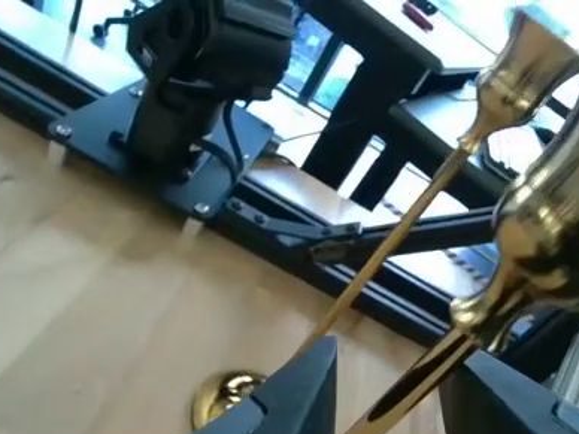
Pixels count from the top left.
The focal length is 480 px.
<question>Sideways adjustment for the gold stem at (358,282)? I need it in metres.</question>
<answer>left 0.003 m</answer>
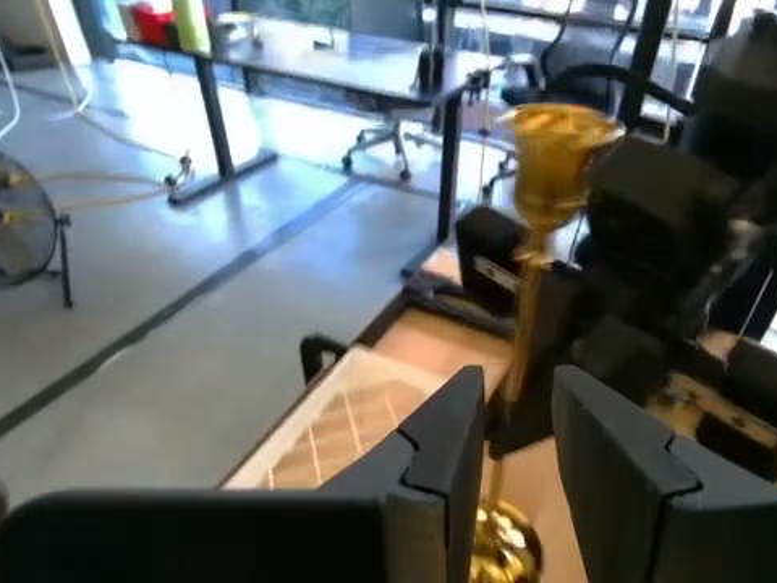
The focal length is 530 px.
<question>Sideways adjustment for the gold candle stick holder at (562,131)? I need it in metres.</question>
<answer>right 0.017 m</answer>
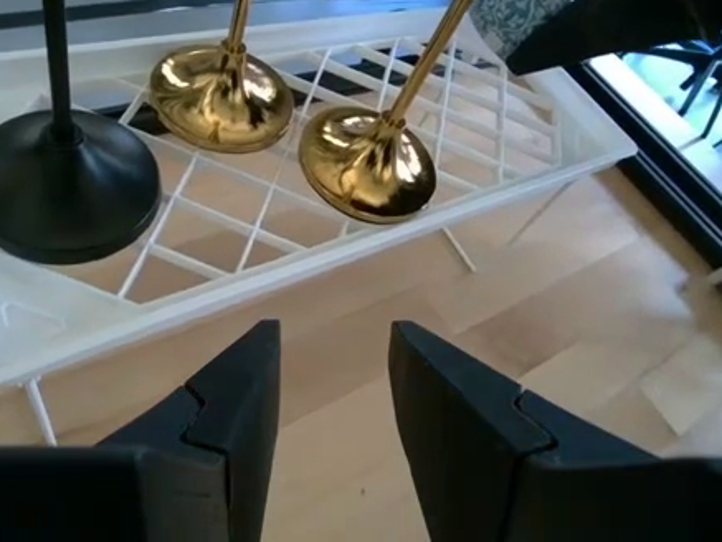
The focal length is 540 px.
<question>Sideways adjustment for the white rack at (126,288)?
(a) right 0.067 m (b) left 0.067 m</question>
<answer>(b) left 0.067 m</answer>
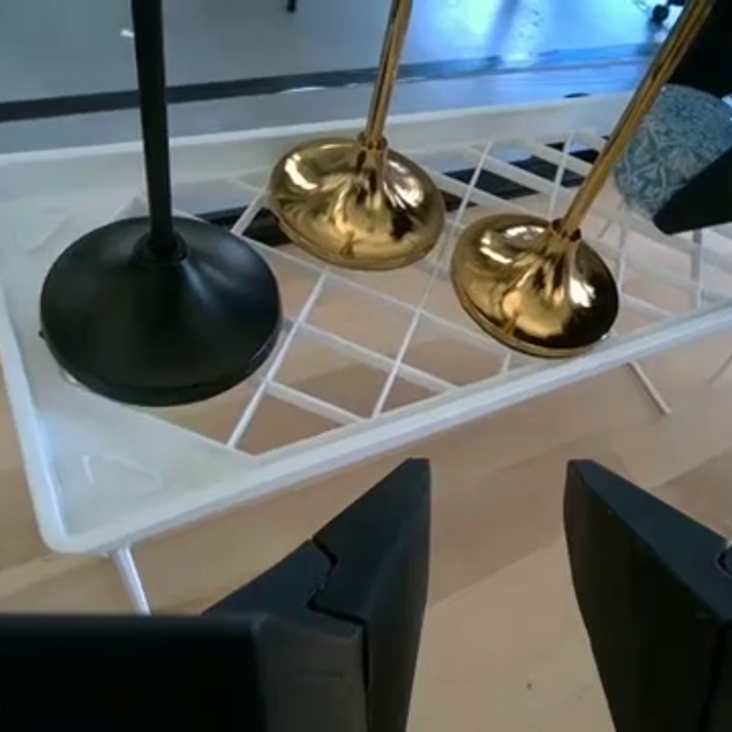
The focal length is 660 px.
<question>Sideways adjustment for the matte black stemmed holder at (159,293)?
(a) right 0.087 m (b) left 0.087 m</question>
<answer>(b) left 0.087 m</answer>
